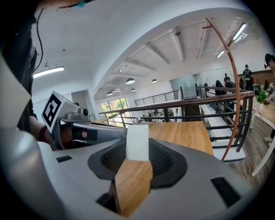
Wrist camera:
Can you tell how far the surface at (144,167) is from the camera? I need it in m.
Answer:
0.327
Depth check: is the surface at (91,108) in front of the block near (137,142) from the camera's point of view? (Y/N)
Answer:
N
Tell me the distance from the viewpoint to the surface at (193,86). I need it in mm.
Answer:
4475
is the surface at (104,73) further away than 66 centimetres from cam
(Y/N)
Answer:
Y
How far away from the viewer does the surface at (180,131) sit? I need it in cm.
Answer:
56.0
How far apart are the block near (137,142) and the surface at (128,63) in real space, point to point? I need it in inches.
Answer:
168.8
